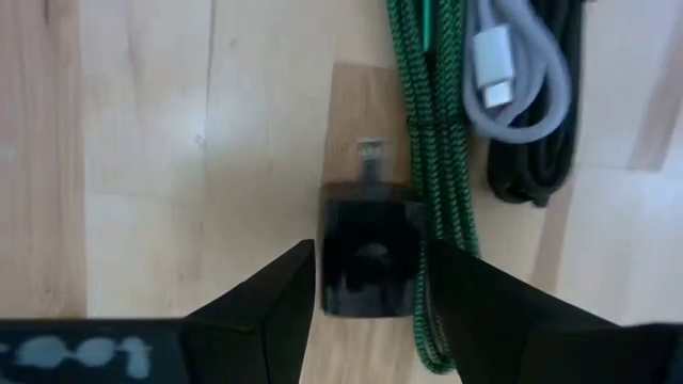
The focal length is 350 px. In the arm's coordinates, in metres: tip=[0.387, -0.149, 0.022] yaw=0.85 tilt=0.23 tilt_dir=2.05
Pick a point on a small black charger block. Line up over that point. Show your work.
Small black charger block: at (374, 233)
Spot straight below the gripper: (375, 255)
Gap right in the picture ≈ -0.001 m
Gap up in the picture ≈ 0.007 m
Picture right, in the arm's axes = (cos(yaw), sin(yaw)) = (cos(0.85), sin(0.85)) = (0.660, 0.751)
Picture up, in the arm's axes = (-sin(yaw), cos(yaw)) = (-0.751, 0.660)
Move = gap right × picture right + gap up × picture up = -0.001 × (0.660, 0.751) + 0.007 × (-0.751, 0.660) = (-0.006, 0.004) m
New position = tip + move = (0.387, -0.149) + (-0.006, 0.004) = (0.381, -0.145) m
Distance to move = √((-0.006)² + 0.004²) = 0.007 m
Lined up already (within 0.02 m)? 0.007 < 0.02, so yes
